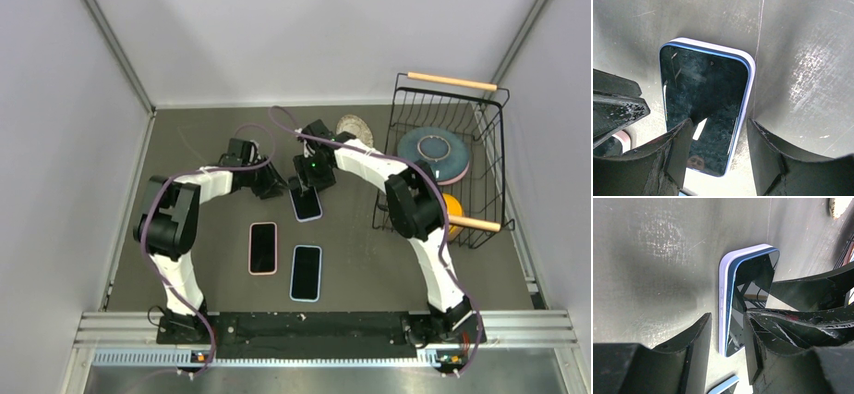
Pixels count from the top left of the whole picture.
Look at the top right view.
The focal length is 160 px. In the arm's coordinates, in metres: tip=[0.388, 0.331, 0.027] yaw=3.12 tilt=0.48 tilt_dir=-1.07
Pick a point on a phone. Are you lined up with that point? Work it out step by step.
Phone: pixel (703, 102)
Spot straight below the gripper: (719, 121)
Gap right in the picture ≈ -0.011 m
Gap up in the picture ≈ 0.022 m
Picture right, in the arm's axes = (cos(yaw), sin(yaw)) = (cos(3.12), sin(3.12)) = (-1.000, 0.022)
Picture up, in the arm's axes = (-sin(yaw), cos(yaw)) = (-0.022, -1.000)
Move = gap right * picture right + gap up * picture up = -0.011 * (-1.000, 0.022) + 0.022 * (-0.022, -1.000) = (0.011, -0.022) m
New position = tip + move = (0.388, 0.331) + (0.011, -0.022) = (0.399, 0.309) m
Length of the move = sqrt(0.011^2 + (-0.022)^2) = 0.025 m
Lined up (within 0.02 m)? 0.025 >= 0.02, so no
